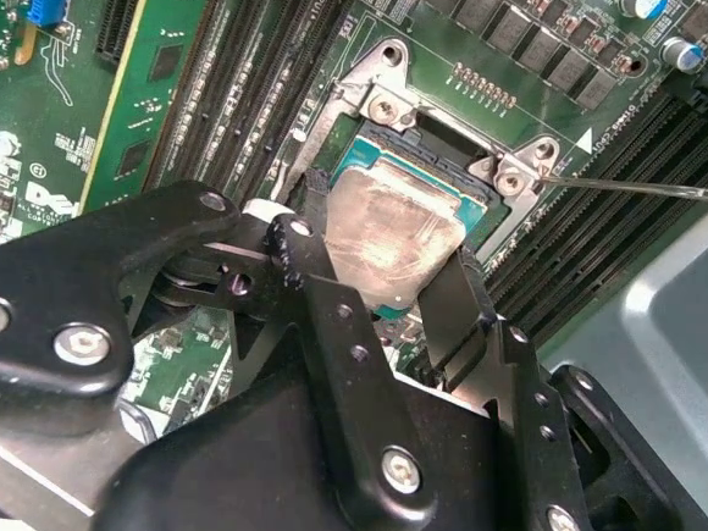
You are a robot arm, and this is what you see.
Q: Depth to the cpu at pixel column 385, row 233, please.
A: I'd say 5.6 in.
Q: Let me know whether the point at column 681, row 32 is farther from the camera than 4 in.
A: Yes.
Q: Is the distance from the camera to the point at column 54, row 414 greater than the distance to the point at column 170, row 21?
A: No.
